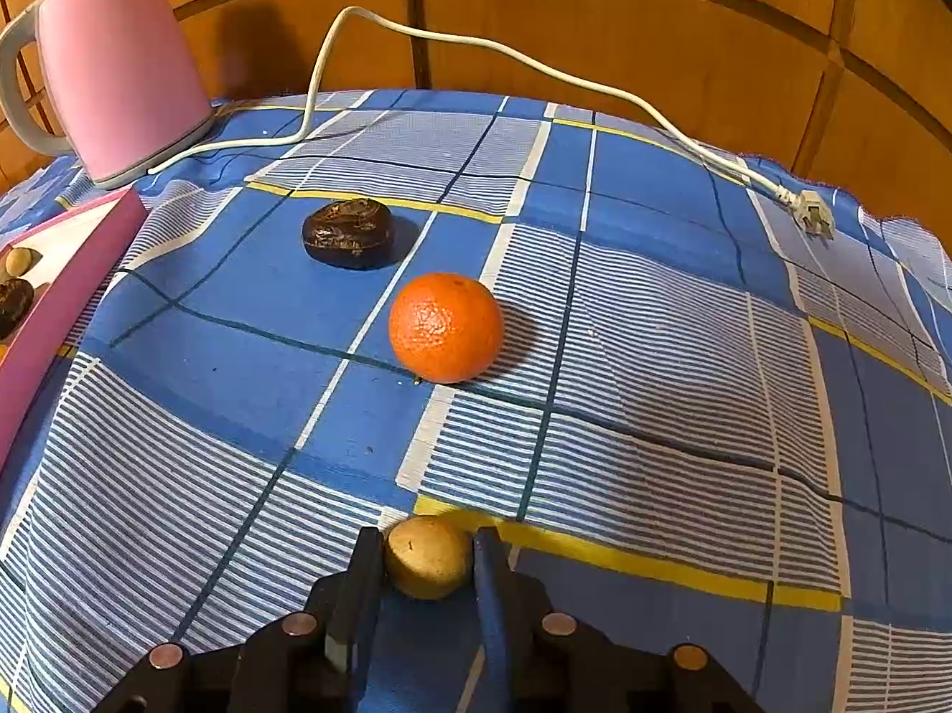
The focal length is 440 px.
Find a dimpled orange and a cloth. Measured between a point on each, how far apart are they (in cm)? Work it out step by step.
Dimpled orange: pixel (446, 324), depth ≈ 13.8 cm
Cloth: pixel (737, 435), depth ≈ 14.0 cm
Difference across the image ≈ 11.9 cm
Depth difference = 14.0 - 13.8 = 0.2 cm
Total distance = √(difference across the image² + depth difference²) = √(11.9² + 0.2²) = 11.9 cm
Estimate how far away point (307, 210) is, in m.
0.23
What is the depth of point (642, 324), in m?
0.17
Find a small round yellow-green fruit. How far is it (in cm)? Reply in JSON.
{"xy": [426, 551], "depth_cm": 11.4}
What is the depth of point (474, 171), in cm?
24.3
